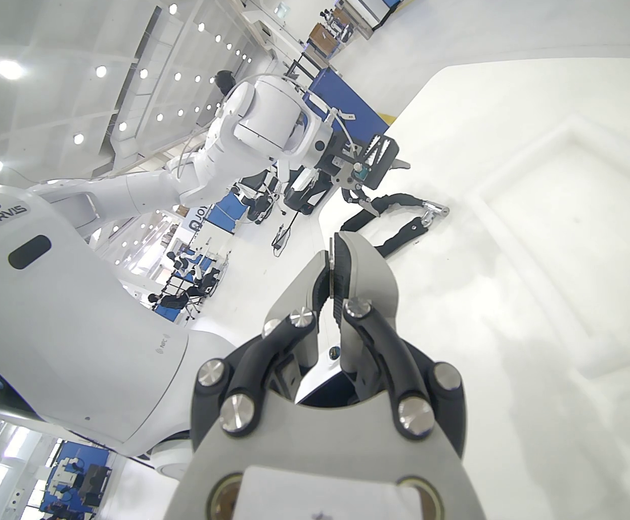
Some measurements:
Input: the depth at pixel (535, 127)? Measure in centimetres.
Output: Estimated at 32.7 centimeters.
Input: how far away is pixel (463, 126) from the camera in this shot
Measure in centimetres.
Output: About 46.6 centimeters from the camera.
Input: Say the depth of pixel (470, 264). Measure in centimetres.
Output: Estimated at 32.7 centimeters.
